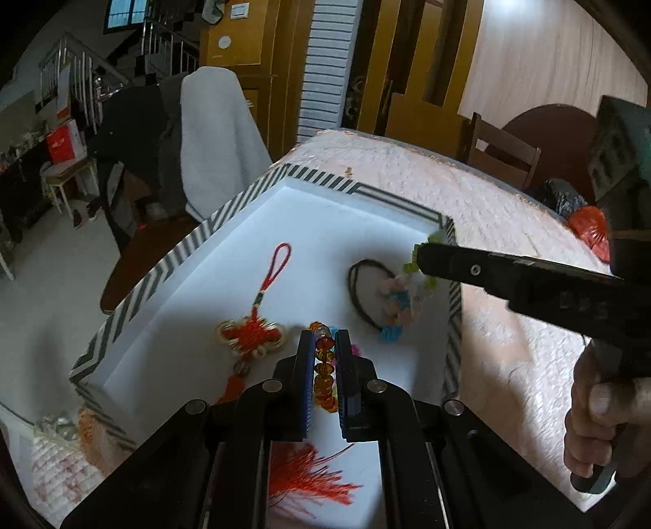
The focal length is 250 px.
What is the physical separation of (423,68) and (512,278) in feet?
3.70

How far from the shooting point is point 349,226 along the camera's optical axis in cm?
28.0

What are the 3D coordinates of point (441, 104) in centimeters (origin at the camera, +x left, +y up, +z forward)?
(-50.8, 73.9, 82.3)

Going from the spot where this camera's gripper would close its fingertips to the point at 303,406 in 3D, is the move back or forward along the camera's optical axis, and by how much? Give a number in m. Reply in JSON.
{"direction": "back", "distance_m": 0.058}

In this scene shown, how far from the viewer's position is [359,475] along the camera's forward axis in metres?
0.12

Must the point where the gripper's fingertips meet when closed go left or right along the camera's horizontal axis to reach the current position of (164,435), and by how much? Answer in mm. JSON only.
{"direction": "left", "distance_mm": 46}

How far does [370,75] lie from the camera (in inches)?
31.95

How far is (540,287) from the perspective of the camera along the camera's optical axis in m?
0.06

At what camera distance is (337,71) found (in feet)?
2.69

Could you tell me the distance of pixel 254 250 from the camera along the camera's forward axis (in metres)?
0.23

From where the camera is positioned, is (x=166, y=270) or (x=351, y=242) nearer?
(x=166, y=270)

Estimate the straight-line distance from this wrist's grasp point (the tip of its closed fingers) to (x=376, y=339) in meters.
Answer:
0.07

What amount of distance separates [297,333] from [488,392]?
0.17 m

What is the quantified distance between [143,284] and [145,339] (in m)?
0.04

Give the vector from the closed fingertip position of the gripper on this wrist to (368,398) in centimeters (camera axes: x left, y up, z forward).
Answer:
(-1.4, -0.6, -5.7)

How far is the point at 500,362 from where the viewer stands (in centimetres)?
18.2

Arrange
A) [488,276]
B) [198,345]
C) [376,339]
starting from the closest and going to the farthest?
[488,276], [198,345], [376,339]

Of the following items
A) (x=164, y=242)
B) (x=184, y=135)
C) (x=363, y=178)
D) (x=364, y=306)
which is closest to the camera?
(x=364, y=306)

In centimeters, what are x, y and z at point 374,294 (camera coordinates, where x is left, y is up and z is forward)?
(-4.4, -1.8, 21.7)

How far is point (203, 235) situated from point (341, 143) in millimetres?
420

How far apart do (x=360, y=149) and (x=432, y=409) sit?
1.750 ft

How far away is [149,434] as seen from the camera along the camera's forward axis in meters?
0.11

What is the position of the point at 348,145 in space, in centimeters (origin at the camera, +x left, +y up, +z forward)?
(-5.0, 28.2, 50.2)

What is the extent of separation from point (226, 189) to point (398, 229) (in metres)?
0.64

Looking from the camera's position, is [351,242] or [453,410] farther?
[351,242]

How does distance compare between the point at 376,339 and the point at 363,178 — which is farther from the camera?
the point at 363,178

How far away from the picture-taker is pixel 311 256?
23.9cm
